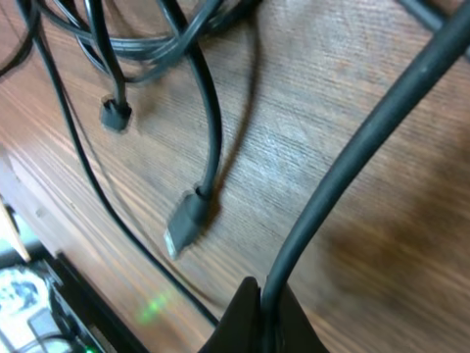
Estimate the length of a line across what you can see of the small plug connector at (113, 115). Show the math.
Actual size: about 1.1 cm
Edges: (100, 112), (128, 119)
Size in pixels = sqrt((128 - 100)^2 + (119 - 112)^2) = 29 px
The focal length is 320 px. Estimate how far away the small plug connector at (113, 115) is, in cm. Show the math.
Depth = focal length * actual size / size in pixels = 320 * 1.1 / 29 = 12.1 cm
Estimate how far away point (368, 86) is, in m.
0.07
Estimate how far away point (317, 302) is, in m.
0.10
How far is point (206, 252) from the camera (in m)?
0.14
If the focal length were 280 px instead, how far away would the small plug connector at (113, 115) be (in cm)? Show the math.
Depth = focal length * actual size / size in pixels = 280 * 1.1 / 29 = 10.6 cm
